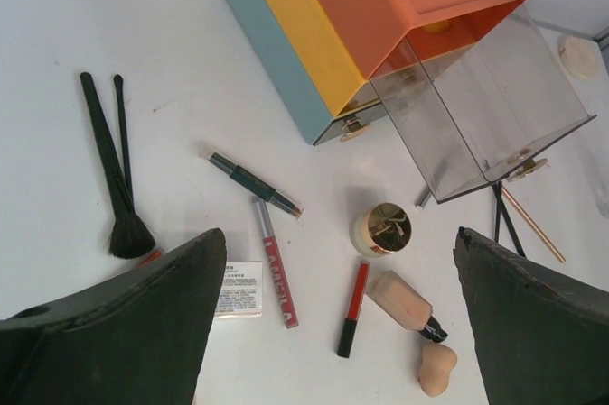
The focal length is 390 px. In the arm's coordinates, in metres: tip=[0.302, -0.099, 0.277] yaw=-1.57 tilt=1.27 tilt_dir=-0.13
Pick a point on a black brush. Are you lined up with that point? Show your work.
Black brush: pixel (132, 242)
Where the gripper would land if lowered vertically: (243, 291)
Offset right in the image ~ -0.095 m
Offset up in the image ~ 0.042 m
Image right, in the arm's axes = (cos(yaw), sin(yaw)) = (cos(-1.57), sin(-1.57)) = (0.001, -1.000)
Image up, in the arm's axes = (-sin(yaw), cos(yaw)) = (1.000, 0.001)
Move = offset right * image right + offset up * image up = -0.095 * (0.001, -1.000) + 0.042 * (1.000, 0.001) = (0.042, 0.095) m
New position = tip + move = (0.302, -0.099) + (0.042, 0.095) = (0.344, -0.004) m
Length of the move = sqrt(0.042**2 + 0.095**2) = 0.104 m
Lined up (within 0.02 m)? 0.104 >= 0.02, so no
